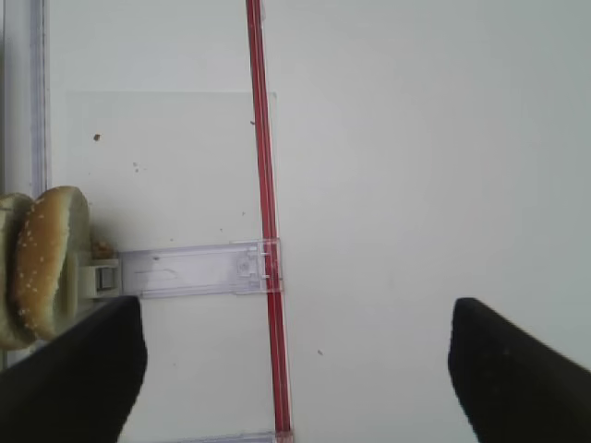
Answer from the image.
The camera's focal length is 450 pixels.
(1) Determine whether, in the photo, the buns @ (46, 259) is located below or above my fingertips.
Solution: above
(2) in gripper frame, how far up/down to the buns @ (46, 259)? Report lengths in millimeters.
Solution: 40 down
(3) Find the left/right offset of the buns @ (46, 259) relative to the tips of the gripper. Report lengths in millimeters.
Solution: 132 to the left
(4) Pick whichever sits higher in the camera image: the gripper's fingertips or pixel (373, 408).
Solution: the gripper's fingertips
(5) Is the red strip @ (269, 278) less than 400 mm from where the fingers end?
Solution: yes
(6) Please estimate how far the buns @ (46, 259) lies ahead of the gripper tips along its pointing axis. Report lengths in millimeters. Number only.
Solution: 116
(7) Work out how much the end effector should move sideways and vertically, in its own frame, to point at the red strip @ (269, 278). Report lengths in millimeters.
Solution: 20 to the left, 94 down
